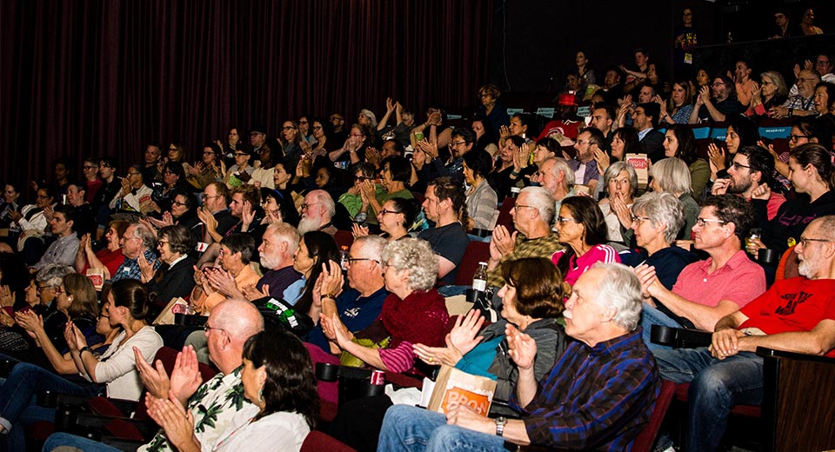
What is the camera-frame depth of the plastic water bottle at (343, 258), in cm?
464.5
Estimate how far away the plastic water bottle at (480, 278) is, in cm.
410.2
